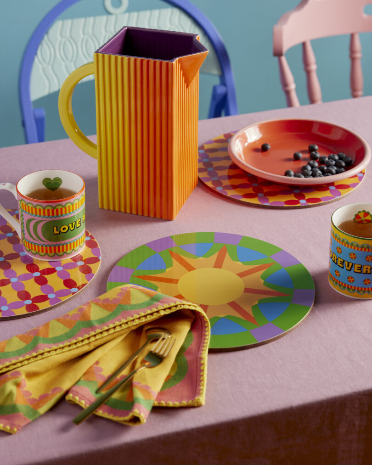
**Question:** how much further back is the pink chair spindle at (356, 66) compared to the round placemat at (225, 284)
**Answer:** 0.88 metres

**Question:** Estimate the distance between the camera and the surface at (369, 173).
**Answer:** 1.41 metres

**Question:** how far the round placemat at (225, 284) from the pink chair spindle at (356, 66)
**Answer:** 1.04 metres

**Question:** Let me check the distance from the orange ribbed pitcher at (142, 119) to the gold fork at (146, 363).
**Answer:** 0.37 metres

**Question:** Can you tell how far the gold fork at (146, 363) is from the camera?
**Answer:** 1.02 metres

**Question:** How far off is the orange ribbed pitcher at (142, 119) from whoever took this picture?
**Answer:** 1.23 metres

